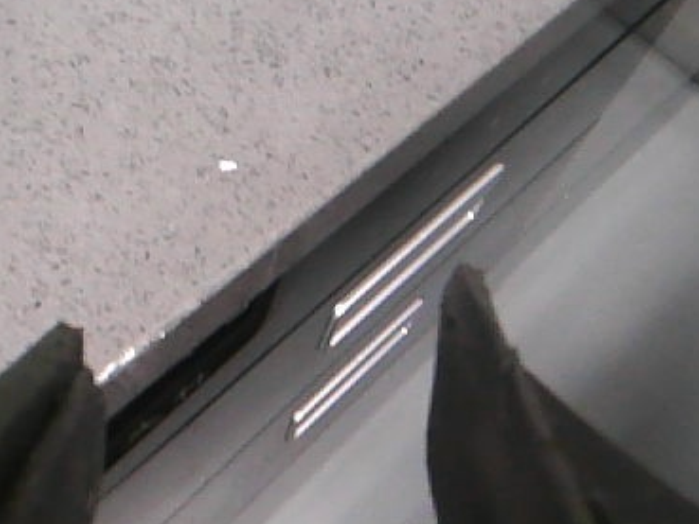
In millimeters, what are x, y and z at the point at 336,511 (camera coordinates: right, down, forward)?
(-16, 272, 1044)

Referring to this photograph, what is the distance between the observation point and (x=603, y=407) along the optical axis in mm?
1081

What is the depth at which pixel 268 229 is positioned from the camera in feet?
0.983

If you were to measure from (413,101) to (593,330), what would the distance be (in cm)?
84.1

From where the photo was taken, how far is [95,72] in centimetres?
31.3

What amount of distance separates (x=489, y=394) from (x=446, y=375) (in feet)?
0.053

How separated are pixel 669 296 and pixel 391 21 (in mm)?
896

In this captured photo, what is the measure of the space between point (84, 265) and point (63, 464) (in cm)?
19.1

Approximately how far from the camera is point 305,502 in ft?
3.421

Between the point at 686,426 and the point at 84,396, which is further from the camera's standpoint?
the point at 686,426

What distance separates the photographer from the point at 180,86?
316mm

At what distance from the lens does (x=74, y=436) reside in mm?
105

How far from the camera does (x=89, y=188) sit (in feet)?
0.967

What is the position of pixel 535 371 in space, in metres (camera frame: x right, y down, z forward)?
(0.209, 0.123, 1.086)

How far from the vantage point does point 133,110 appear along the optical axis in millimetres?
309

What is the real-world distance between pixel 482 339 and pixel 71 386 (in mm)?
48

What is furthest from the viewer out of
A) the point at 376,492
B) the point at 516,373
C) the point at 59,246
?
the point at 376,492

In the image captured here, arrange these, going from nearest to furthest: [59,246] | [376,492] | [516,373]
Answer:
1. [516,373]
2. [59,246]
3. [376,492]

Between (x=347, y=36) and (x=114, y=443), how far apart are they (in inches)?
6.88

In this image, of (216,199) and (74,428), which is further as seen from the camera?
(216,199)

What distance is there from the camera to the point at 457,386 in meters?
0.118

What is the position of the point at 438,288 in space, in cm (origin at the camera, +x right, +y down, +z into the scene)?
(7.6, 2.2, 80.8)

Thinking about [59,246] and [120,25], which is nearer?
[59,246]
